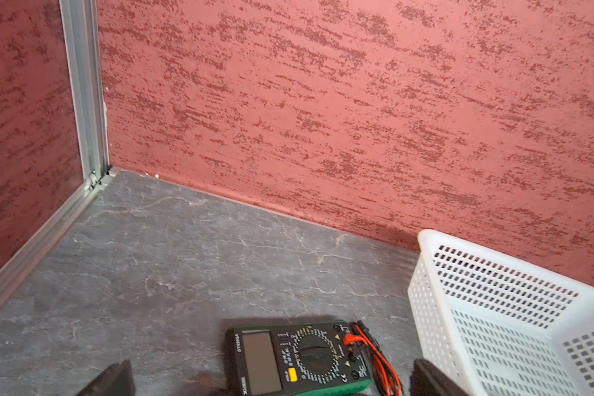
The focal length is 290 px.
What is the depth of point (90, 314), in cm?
33.1
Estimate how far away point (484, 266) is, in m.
0.472
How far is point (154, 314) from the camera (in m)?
0.352
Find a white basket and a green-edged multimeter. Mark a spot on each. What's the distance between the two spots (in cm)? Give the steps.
White basket: at (534, 341), depth ≈ 49.4 cm
Green-edged multimeter: at (290, 365), depth ≈ 32.5 cm
Gap in the image plane ≈ 43.5 cm
Depth gap = 49.4 - 32.5 = 16.9 cm
Total distance = √(gap in the image plane² + depth gap²) = √(43.5² + 16.9²) = 46.7 cm
